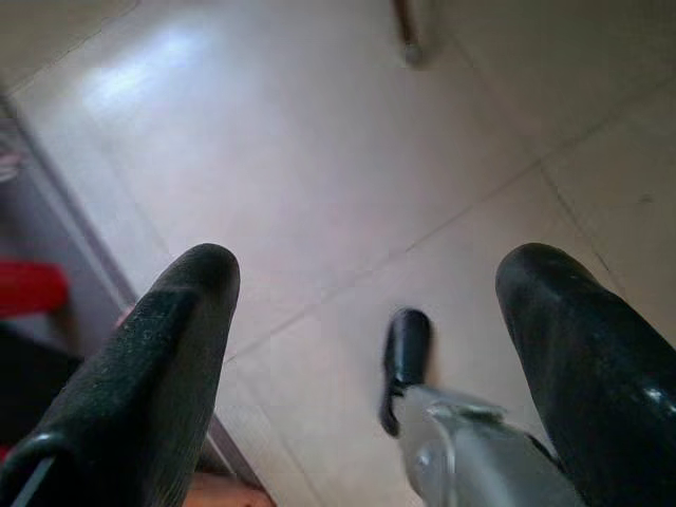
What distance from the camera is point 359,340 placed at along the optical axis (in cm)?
64.9

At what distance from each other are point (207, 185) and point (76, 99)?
24.8 cm

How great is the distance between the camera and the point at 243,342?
0.655 metres

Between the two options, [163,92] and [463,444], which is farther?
[163,92]

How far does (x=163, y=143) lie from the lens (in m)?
0.658

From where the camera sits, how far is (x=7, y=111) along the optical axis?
2.188 ft

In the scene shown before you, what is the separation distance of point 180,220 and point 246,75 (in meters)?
0.243

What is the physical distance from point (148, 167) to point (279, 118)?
21.6 cm

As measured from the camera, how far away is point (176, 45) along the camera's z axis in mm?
660

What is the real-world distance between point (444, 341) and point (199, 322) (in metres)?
0.615

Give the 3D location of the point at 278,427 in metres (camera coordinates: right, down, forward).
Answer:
(-0.097, 0.268, 0.655)

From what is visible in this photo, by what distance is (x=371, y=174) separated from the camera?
0.649 m

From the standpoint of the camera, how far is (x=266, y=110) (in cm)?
65.0

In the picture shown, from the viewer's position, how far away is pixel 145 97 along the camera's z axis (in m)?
0.661

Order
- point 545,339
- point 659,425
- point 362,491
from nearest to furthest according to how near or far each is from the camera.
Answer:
point 659,425 < point 545,339 < point 362,491

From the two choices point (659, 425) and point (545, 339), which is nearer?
point (659, 425)

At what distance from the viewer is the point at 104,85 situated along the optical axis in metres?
0.666

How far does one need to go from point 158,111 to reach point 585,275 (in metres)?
0.699

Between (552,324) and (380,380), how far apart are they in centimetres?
60.7

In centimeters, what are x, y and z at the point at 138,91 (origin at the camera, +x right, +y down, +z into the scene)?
(-31.5, -25.0, 66.3)

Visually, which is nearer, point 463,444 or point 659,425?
point 659,425

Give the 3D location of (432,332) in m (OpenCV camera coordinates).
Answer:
(0.138, 0.122, 0.652)

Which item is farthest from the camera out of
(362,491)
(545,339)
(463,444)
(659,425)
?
(362,491)
